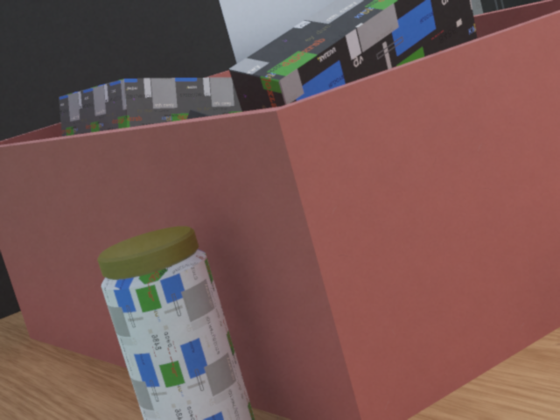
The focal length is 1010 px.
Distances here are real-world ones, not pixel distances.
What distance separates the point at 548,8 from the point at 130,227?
418mm

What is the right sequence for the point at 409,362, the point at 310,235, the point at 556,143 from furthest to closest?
1. the point at 556,143
2. the point at 409,362
3. the point at 310,235

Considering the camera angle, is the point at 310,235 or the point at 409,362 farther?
the point at 409,362

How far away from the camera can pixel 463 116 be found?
2.265ft

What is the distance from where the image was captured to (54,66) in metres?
1.31

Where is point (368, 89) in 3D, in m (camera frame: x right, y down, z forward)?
(0.056, -0.076, 0.643)

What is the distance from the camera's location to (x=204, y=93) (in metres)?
1.02

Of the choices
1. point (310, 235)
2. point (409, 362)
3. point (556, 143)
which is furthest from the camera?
point (556, 143)

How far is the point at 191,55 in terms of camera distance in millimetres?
1410

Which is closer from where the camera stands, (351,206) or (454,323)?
(351,206)

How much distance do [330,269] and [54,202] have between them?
39.9 cm

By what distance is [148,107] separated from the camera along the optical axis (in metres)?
0.99

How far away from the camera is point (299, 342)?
26.43 inches

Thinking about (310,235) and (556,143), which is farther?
(556,143)

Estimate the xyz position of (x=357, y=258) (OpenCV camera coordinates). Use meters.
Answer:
(0.049, 0.031, 0.639)

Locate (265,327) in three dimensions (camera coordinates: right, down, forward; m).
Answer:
(-0.010, 0.082, 0.702)

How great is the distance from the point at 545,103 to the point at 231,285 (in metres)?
0.26

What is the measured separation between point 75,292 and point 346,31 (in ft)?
1.26

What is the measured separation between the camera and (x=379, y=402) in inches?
25.60

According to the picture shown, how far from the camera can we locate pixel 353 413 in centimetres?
64.7

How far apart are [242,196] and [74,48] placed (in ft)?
2.38

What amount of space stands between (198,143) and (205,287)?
0.10m

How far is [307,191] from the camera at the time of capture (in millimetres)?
617
